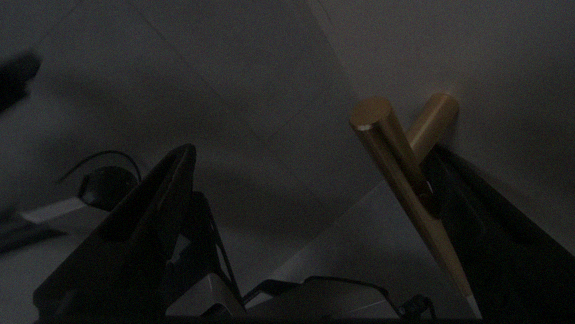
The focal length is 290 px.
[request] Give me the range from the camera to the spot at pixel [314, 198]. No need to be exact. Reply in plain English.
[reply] I'd say 83cm.
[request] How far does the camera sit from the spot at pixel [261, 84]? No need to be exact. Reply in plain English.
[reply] 58cm.
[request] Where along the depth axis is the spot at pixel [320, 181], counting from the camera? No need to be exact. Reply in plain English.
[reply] 79cm or so.
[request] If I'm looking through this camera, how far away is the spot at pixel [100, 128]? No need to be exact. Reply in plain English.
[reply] It's 54cm away.
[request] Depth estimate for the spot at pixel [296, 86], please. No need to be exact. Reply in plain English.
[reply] It's roughly 60cm from the lens.
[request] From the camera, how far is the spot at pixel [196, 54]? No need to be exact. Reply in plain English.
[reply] About 51cm from the camera.
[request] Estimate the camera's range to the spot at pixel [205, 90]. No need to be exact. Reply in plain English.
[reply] 56cm from the camera.
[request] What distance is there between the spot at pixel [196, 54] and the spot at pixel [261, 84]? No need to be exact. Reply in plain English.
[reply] About 13cm, straight-line.
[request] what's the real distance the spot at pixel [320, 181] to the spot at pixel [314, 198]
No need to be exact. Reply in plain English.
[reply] Roughly 6cm.
